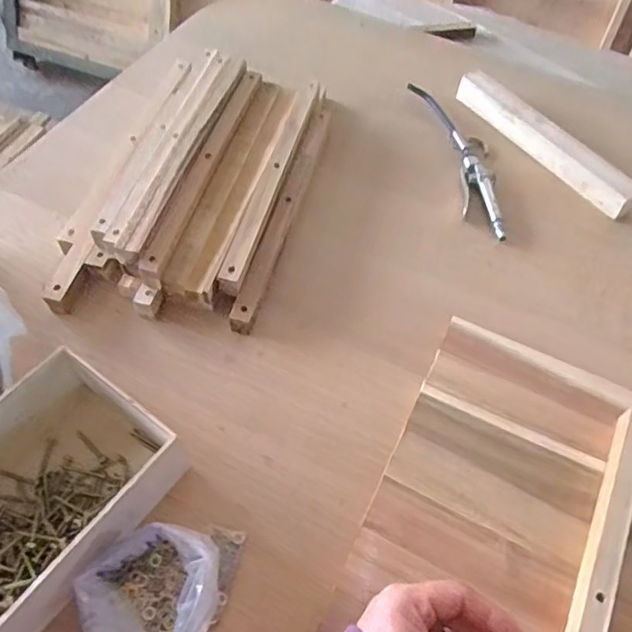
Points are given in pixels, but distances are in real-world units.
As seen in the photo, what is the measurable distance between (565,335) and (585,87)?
1.736ft

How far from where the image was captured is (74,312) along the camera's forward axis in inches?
22.85

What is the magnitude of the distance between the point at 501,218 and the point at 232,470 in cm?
41.9

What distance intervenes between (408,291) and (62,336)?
355 mm

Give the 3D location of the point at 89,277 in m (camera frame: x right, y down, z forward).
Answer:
(-0.232, -0.039, 0.591)

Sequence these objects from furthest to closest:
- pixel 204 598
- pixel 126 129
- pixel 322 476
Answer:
pixel 126 129 > pixel 322 476 > pixel 204 598

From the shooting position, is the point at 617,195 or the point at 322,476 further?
the point at 617,195

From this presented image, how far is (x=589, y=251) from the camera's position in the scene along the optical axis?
2.192 feet

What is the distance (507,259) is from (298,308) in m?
0.25

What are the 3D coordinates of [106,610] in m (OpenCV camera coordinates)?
(-0.152, 0.214, 0.421)

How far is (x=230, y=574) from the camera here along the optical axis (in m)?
0.46

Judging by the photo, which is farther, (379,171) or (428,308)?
(379,171)

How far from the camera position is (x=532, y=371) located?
56.1 centimetres

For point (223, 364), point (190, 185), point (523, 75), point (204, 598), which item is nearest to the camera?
point (204, 598)

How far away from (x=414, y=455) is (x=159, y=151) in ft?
1.39

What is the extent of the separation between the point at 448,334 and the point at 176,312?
276mm

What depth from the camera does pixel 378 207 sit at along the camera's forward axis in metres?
0.69

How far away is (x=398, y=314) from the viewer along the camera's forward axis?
610mm

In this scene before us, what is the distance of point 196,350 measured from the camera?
570 mm

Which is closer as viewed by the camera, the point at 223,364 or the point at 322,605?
the point at 322,605

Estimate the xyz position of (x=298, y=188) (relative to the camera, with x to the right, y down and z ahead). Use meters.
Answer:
(-0.021, -0.148, 0.670)

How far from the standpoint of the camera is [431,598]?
33.6cm

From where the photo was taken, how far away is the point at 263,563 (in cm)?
46.7
